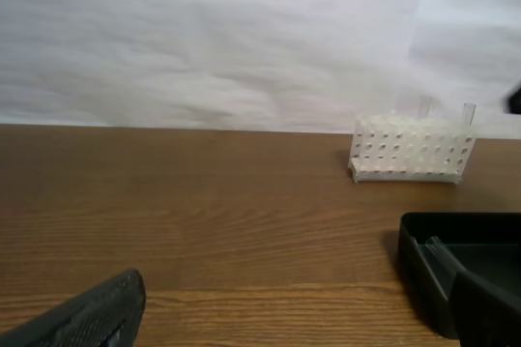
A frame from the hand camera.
The black tray at (508, 245): still ahead of the fingertips after they advance 13 cm in the direction they face? True or false?
=> true
left or right to line up w/ the black tray at (508, 245)? Tell me briefly.
=> Right for the black tray at (508, 245).
